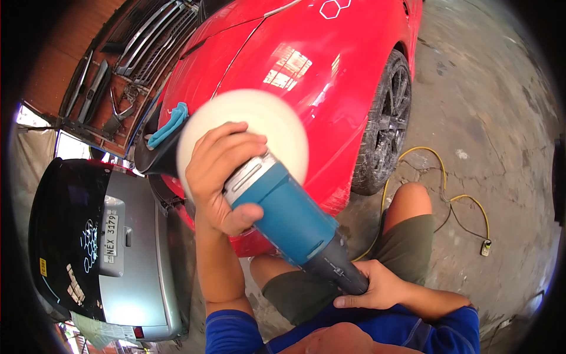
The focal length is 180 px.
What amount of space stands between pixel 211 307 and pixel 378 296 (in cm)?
32.1

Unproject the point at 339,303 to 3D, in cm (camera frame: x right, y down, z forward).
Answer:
(7.9, 19.3, 22.9)

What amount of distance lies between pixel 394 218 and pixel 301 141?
0.353 meters

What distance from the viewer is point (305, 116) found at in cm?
42.0

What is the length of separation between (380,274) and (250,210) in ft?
0.770

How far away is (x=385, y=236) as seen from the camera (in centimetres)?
46.4

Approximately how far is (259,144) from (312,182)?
0.828ft

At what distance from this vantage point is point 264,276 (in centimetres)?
61.6

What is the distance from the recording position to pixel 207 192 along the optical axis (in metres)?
0.178

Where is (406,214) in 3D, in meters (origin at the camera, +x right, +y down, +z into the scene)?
(0.321, 0.092, 0.417)

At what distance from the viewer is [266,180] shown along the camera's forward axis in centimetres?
20.3

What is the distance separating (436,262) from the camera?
62.5 centimetres

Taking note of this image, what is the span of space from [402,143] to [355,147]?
643 millimetres

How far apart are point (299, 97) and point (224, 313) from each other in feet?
1.682

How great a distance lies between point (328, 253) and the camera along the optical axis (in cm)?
21.5

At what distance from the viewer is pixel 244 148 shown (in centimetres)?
18.8

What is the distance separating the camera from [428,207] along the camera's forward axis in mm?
397

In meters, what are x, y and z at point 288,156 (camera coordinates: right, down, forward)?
(-0.002, -0.041, 0.314)
